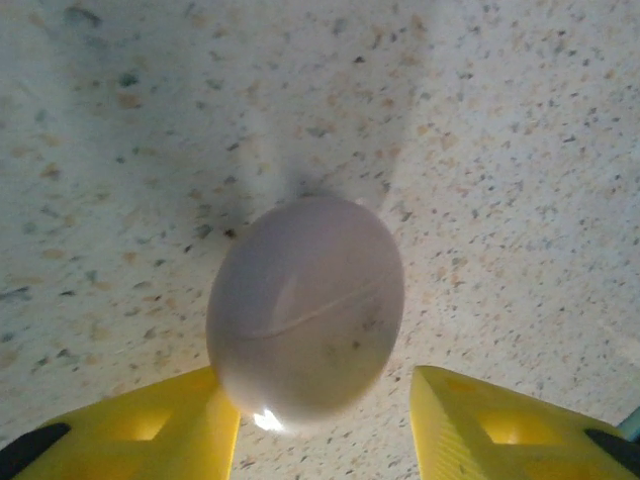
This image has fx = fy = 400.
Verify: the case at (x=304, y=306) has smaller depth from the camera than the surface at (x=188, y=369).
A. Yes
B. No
A
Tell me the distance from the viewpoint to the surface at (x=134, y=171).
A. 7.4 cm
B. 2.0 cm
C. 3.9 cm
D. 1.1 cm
A
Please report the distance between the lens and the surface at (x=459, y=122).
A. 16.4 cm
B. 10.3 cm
B
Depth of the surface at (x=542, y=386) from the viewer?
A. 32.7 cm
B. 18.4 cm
B
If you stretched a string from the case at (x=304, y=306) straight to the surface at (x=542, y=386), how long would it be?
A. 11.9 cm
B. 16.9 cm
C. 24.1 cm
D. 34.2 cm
B
